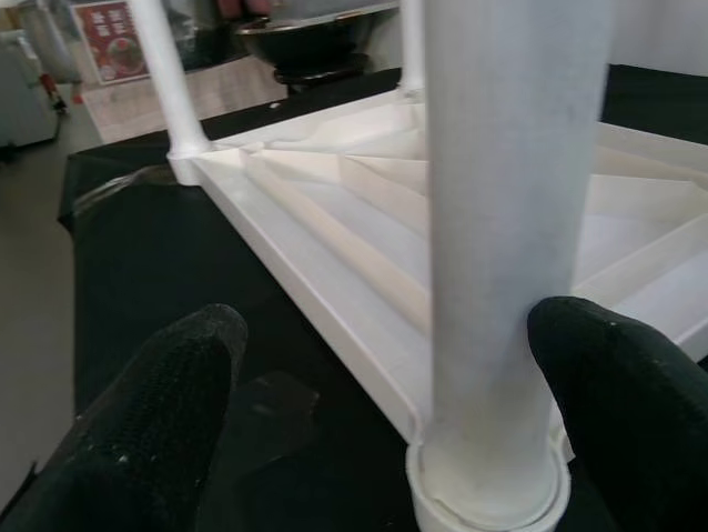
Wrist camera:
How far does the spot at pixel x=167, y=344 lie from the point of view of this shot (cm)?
roughly 7.7 cm
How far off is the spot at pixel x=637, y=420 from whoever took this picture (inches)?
roughly 2.6 in
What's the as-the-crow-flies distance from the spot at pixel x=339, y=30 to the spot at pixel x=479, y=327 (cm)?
roughly 110.3 cm
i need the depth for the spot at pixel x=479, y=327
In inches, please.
roughly 3.9 in
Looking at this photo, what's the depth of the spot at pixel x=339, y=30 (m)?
roughly 1.048 m
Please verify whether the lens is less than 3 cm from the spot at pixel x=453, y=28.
no
